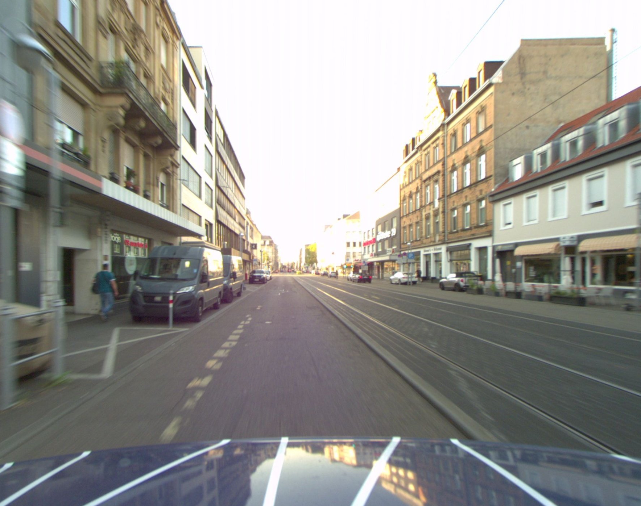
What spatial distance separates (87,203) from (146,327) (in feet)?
16.4

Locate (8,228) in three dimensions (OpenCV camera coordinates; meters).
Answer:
(-7.58, -0.59, 6.91)

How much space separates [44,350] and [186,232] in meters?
13.1

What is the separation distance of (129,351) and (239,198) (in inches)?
1661

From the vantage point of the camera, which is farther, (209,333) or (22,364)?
(209,333)

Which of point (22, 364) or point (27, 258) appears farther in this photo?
point (27, 258)

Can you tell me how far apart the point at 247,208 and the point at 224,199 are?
78.4 feet

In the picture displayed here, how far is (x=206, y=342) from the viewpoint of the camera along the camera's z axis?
744 cm

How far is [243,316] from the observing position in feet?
39.2

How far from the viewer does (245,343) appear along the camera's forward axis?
7396 millimetres

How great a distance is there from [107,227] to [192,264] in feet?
11.5

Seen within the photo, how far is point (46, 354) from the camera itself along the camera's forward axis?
398 cm

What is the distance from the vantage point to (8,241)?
6894 mm

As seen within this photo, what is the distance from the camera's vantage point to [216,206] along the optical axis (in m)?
31.0

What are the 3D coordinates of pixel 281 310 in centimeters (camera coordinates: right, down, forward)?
(-200, 238, 1343)

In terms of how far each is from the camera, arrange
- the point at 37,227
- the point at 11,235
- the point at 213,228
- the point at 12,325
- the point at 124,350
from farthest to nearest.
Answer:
the point at 213,228 > the point at 37,227 > the point at 11,235 > the point at 124,350 > the point at 12,325

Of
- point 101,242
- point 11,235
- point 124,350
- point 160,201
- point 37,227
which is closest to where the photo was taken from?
point 124,350

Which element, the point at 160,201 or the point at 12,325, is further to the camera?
the point at 160,201

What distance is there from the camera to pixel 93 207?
30.7ft

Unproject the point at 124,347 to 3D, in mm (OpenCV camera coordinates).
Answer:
(-4477, 2064, 6592)

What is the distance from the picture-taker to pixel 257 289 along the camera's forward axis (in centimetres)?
2742

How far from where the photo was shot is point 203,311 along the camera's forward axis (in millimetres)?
10222

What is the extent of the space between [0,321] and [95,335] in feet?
15.7
